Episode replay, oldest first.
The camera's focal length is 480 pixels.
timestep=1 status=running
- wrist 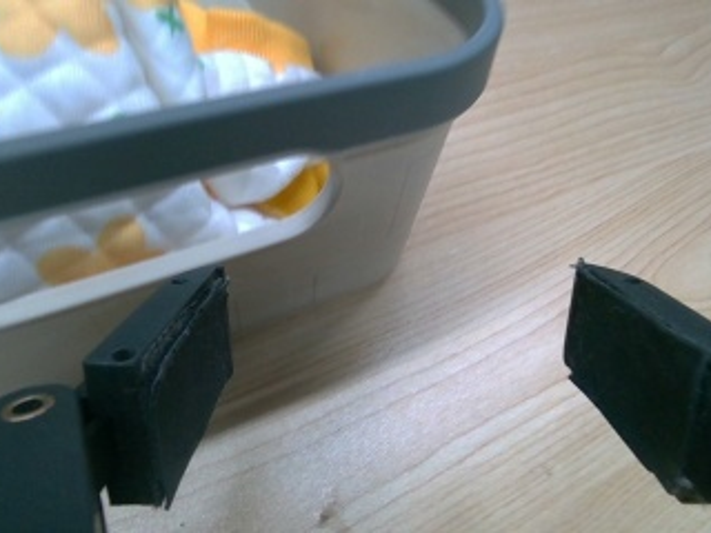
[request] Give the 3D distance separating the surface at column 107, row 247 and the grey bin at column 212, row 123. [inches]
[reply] Around 1.7 inches.
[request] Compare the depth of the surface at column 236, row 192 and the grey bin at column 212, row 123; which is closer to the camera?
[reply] The grey bin at column 212, row 123.
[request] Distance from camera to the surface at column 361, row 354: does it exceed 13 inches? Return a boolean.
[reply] False
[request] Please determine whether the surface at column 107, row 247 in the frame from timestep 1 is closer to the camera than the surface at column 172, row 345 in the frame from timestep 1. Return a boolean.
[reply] False
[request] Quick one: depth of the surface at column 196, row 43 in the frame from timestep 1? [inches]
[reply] Around 6.7 inches.
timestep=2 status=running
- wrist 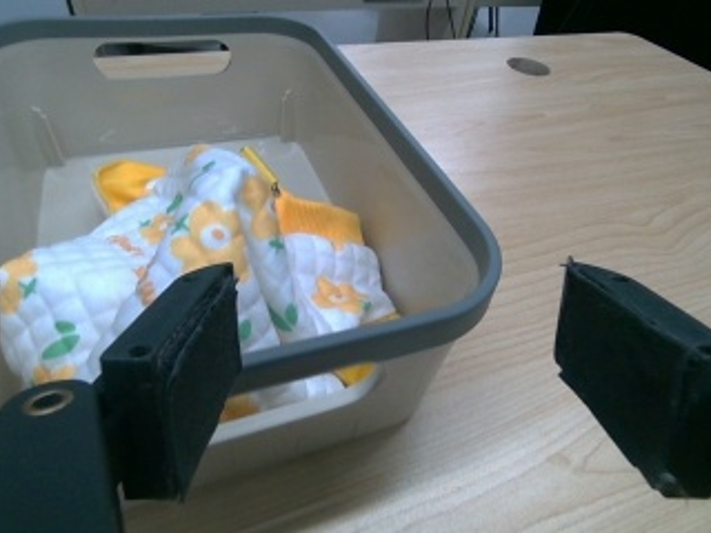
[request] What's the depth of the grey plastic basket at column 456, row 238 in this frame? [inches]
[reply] Around 7.5 inches.
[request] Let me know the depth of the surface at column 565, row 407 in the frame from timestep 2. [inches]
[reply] Around 9.2 inches.
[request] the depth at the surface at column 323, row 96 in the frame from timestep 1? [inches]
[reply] Around 3.4 inches.
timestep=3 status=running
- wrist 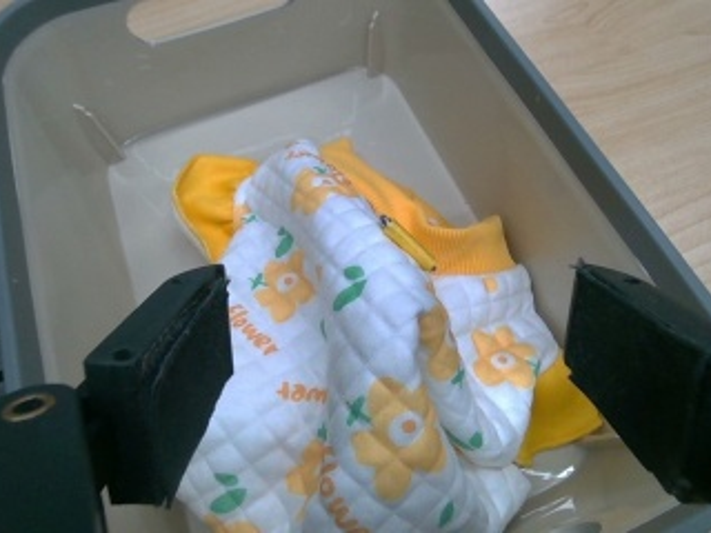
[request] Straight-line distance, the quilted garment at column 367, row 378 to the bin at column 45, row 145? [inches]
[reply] Around 6.9 inches.
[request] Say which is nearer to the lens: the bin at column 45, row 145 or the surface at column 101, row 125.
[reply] The bin at column 45, row 145.
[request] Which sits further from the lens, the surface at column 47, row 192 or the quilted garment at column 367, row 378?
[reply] The surface at column 47, row 192.
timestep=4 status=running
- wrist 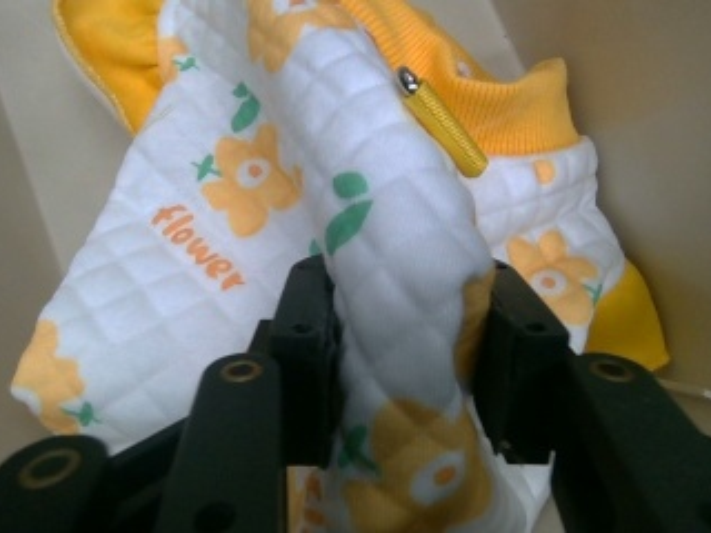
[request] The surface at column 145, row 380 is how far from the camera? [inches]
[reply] Around 4.1 inches.
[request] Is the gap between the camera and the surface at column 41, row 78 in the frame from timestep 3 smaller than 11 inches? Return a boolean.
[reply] True
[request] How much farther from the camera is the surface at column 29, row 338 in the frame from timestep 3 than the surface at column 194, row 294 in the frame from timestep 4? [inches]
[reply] 1.1 inches.
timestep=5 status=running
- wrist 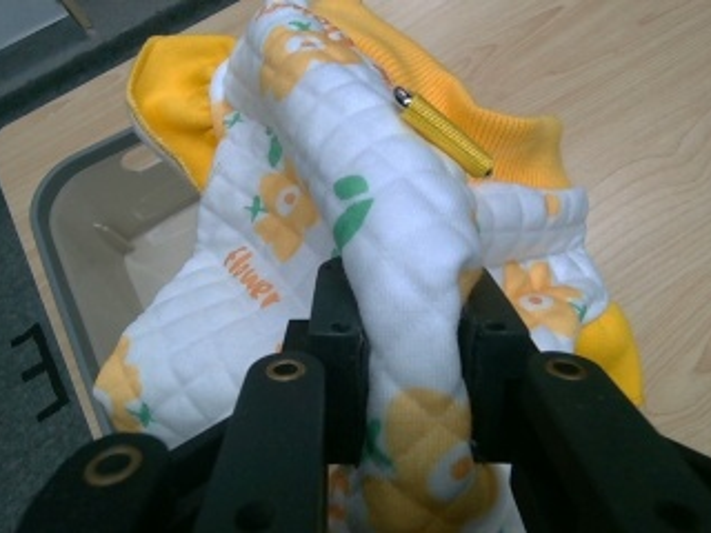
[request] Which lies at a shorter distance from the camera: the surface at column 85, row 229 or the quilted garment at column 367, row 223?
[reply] The quilted garment at column 367, row 223.
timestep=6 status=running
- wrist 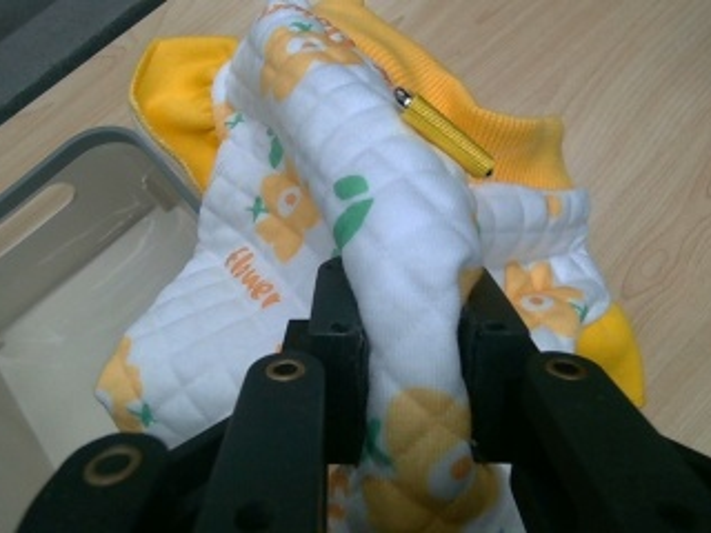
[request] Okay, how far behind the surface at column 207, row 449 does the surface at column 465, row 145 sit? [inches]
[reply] Around 3.0 inches.
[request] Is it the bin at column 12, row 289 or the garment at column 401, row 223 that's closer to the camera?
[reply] The garment.
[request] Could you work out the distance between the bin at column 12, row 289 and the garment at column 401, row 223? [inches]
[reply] Around 13.7 inches.
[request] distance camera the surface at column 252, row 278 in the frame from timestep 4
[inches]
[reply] Around 4.3 inches.
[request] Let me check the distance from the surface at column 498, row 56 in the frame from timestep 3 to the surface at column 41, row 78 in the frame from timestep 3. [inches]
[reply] Around 7.7 inches.
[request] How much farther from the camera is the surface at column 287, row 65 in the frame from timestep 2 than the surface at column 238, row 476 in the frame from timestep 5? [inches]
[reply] 11.0 inches.
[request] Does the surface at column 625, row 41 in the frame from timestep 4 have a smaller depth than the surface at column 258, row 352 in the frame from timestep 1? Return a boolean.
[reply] True
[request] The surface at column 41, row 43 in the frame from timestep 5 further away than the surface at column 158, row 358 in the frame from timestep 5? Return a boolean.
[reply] True
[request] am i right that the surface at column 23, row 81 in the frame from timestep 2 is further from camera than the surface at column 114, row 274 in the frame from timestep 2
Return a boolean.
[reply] True
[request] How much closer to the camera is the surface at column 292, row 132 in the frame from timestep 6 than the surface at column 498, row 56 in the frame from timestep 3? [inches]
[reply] 3.2 inches.
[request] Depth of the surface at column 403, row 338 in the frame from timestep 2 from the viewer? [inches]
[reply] Around 5.7 inches.
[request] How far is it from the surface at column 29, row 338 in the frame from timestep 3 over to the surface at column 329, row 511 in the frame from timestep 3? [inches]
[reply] Around 4.0 inches.
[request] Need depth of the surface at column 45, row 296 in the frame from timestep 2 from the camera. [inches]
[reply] Around 6.9 inches.
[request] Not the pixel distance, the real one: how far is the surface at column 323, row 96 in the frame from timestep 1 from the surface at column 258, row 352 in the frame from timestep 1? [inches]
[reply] Around 3.6 inches.
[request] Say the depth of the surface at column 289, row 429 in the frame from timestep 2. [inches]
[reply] Around 6.6 inches.
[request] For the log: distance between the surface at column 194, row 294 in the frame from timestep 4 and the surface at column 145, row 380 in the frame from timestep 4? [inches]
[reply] Around 0.9 inches.
